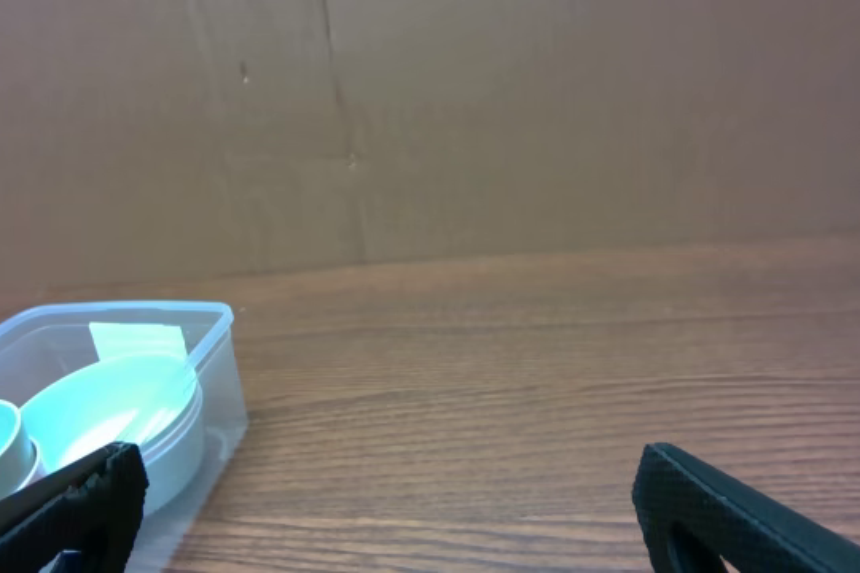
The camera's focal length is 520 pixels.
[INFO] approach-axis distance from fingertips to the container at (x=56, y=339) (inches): 11
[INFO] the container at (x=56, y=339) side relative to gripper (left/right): left
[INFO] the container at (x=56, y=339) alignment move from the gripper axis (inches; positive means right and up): (-10, -5)
